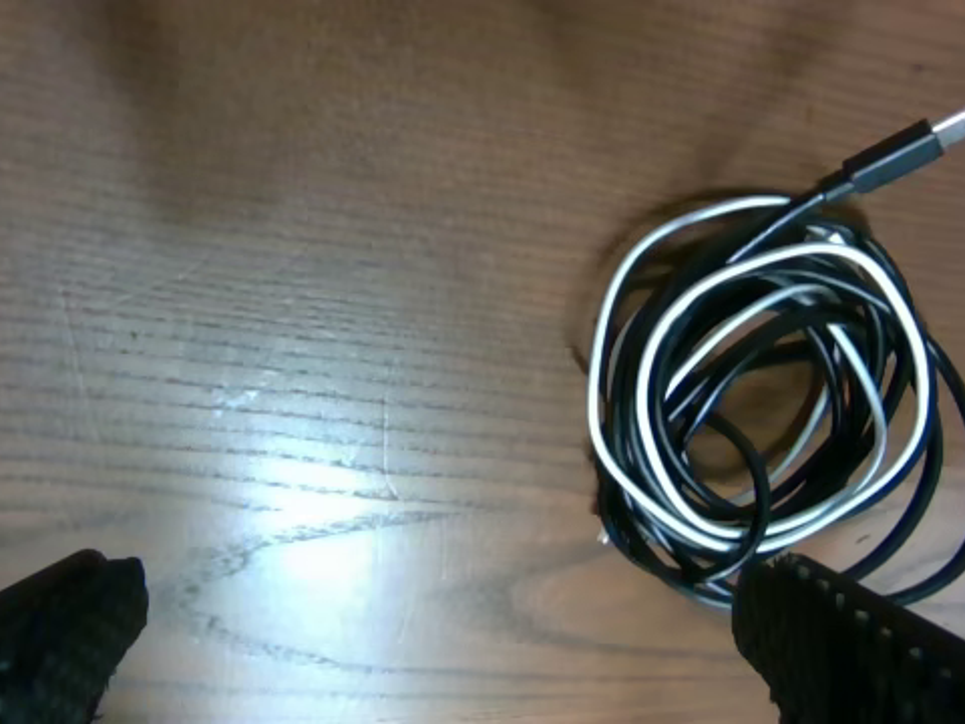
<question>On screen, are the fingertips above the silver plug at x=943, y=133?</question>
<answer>no</answer>
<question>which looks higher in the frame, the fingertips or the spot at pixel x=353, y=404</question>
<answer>the spot at pixel x=353, y=404</answer>
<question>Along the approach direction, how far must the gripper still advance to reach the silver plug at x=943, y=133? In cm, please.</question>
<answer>8.8</answer>
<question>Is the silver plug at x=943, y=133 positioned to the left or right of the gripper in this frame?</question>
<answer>right</answer>
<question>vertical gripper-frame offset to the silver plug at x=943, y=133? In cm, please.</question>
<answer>up by 5.4</answer>
